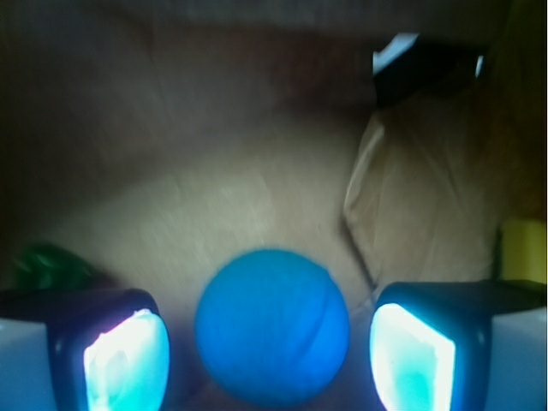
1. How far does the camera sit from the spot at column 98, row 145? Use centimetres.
Depth: 8.8 centimetres.
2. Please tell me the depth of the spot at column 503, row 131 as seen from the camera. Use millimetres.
Roughly 97 millimetres from the viewpoint.
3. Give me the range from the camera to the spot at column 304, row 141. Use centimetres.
Roughly 10.9 centimetres from the viewpoint.
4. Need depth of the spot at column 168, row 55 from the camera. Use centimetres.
Maybe 8.1 centimetres.
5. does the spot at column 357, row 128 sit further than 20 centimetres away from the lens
no
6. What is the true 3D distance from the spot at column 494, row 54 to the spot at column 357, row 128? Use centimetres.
Somewhere around 5.1 centimetres.
